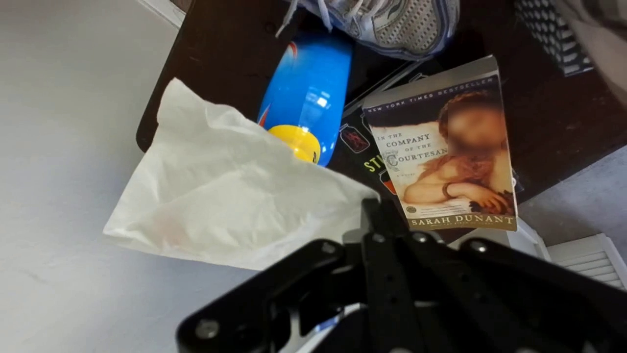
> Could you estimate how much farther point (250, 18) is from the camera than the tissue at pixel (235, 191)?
0.194 m behind.
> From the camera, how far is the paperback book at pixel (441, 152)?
It's roughly 0.393 m from the lens.
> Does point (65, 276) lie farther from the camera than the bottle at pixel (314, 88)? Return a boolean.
True
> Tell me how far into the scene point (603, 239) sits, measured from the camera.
It's about 1.496 m away.
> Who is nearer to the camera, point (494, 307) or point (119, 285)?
Looks like point (494, 307).
